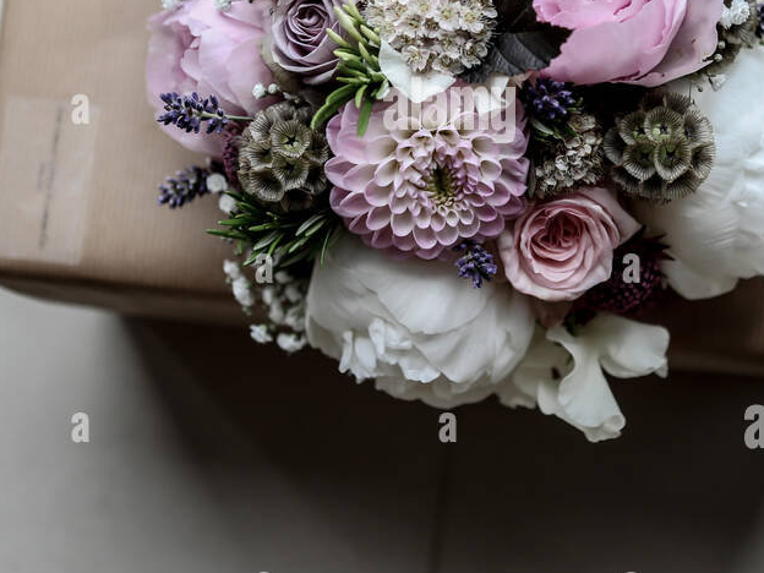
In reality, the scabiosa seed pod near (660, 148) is 4.2 cm wide.
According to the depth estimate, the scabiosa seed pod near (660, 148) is 51.3 cm from the camera.
